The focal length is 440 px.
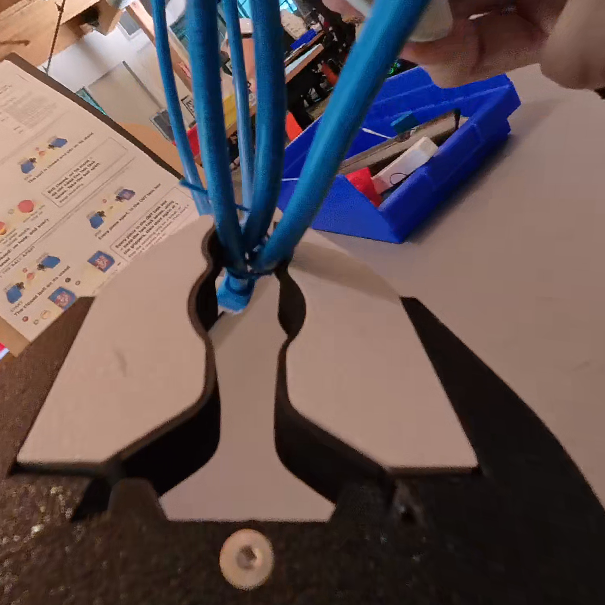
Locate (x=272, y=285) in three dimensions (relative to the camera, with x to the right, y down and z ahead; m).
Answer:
(-0.043, -0.026, 0.589)

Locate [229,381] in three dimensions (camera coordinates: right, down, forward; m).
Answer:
(-0.082, 0.082, 0.479)

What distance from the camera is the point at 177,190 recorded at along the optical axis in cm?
58.0

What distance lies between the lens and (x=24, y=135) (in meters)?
0.55

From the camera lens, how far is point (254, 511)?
0.33 metres

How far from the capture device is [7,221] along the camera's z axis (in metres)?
0.51

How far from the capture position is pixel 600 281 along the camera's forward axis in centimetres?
29.9

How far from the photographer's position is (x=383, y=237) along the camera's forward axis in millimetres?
478

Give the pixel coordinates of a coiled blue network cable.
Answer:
[209,19]

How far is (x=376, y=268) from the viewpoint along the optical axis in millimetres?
464

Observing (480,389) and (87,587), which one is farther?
(480,389)

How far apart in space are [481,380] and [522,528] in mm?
24

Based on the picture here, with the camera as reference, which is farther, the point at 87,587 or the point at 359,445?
the point at 359,445

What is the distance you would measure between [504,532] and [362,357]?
3.2 centimetres

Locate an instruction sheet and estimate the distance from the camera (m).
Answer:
[11, 188], 0.520 m

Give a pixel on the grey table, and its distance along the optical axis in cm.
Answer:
(576, 301), 29.9 cm

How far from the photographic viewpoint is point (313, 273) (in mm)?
101

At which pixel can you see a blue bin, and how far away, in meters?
(435, 183), 0.449 meters

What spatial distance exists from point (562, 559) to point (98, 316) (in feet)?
0.26

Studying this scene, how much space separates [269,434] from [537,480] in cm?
32.8
